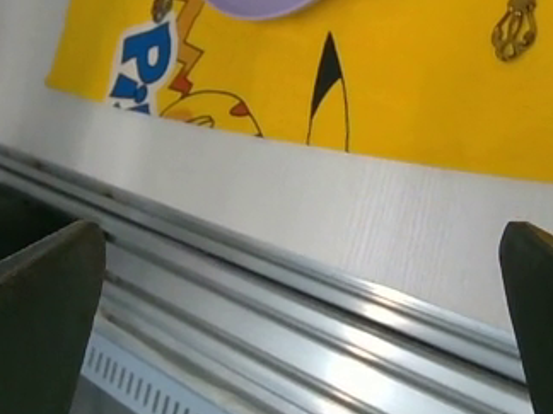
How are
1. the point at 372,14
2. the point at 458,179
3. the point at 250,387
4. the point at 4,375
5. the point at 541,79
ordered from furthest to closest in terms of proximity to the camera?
the point at 250,387
the point at 372,14
the point at 458,179
the point at 541,79
the point at 4,375

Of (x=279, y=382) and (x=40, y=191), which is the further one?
(x=40, y=191)

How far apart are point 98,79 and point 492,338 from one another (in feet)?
1.393

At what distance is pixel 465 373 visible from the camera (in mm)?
369

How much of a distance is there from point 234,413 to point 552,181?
0.262 m

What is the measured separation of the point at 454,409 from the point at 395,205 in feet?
0.393

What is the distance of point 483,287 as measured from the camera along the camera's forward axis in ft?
1.204

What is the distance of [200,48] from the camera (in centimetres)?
53.2

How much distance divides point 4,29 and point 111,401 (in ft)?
1.438

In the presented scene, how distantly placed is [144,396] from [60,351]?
1.385 feet

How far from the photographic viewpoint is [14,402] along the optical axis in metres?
0.110

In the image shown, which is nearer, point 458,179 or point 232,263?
point 458,179

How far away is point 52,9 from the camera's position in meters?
0.689

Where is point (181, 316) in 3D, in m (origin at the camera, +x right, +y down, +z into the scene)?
(-0.070, 0.081, 0.516)

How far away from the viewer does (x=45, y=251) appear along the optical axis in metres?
0.122

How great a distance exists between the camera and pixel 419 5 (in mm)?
405

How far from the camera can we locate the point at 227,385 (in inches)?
18.80

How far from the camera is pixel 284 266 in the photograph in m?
0.459

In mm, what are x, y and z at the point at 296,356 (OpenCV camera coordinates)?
(13, 96, 444)

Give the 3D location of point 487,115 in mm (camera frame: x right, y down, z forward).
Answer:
(120, -52, 371)

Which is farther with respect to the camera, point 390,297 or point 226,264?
point 226,264

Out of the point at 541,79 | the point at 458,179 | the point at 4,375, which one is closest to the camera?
the point at 4,375

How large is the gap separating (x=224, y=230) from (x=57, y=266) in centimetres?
37.4
